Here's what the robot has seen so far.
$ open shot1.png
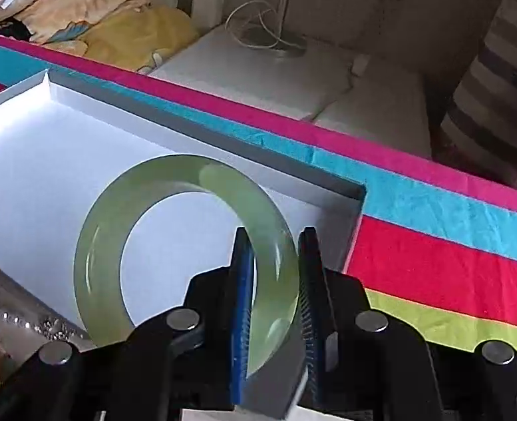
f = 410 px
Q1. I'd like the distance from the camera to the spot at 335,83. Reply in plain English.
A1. Somewhere near 76.8 cm.

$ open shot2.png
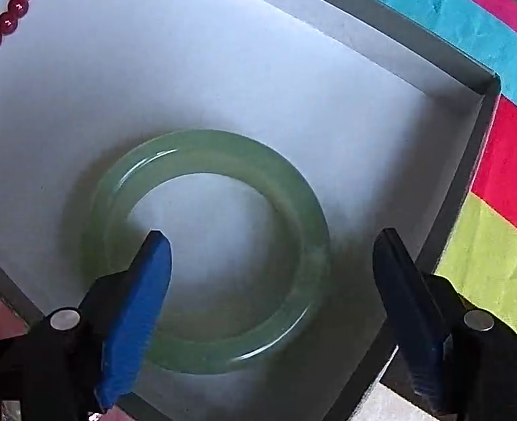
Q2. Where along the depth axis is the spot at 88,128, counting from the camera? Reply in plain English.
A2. It's roughly 14.9 cm from the lens.

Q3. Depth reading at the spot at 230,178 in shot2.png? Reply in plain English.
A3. Looks like 14.3 cm.

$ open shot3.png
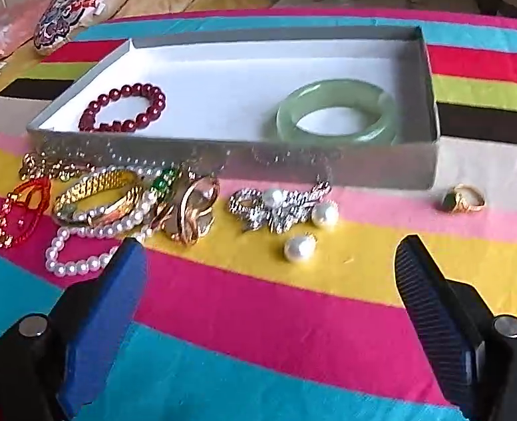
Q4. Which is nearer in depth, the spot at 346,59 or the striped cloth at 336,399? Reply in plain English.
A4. The striped cloth at 336,399 is in front.

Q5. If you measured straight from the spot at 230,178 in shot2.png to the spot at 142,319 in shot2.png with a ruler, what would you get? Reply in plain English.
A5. 6.5 cm

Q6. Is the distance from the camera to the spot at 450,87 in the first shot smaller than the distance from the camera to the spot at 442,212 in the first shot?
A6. No.

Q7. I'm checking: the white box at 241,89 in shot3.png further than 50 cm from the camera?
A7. No.

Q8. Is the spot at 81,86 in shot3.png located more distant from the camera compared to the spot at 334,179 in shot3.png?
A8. Yes.

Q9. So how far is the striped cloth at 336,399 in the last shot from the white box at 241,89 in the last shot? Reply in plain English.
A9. Around 25.2 cm.

